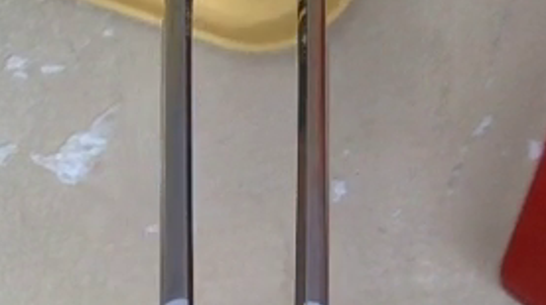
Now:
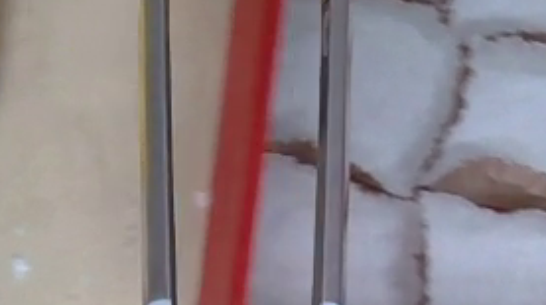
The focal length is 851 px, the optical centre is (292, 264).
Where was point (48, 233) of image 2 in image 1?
[374, 158]
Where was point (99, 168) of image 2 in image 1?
[441, 98]
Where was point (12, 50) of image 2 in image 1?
out of view
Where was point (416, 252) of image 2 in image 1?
out of view
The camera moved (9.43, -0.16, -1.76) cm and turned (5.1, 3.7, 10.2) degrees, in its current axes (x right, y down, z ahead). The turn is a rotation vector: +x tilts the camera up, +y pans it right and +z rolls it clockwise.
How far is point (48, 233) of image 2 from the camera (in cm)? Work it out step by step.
In image 1: (374, 158)
Lens distortion: small
Without the rotation = (374, 158) rotated by (-5.1, -3.7, -10.2) degrees = (306, 226)
Disparity in x = 306 − 48 = 258 px
Pixels from centre = 306 − 292 = 14 px
Depth = (focal length × move right − pixels from centre × move ahead) / disparity = (851 × 9.43 − 14 × (-1.76)) / 258 = (8024.93 − (-24.64)) / 258 = 8049.57 / 258 = 31.2 cm
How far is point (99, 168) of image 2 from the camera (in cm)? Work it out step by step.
In image 1: (441, 98)
Lens distortion: small
Without the rotation = (441, 98) rotated by (-5.1, -3.7, -10.2) degrees = (359, 158)
Disparity in x = 359 − 99 = 260 px
Pixels from centre = 359 − 292 = 67 px
Depth = (focal length × move right − pixels from centre × move ahead) / disparity = (851 × 9.43 − 67 × (-1.76)) / 260 = (8024.93 − (-117.92)) / 260 = 8142.85 / 260 = 31.3 cm
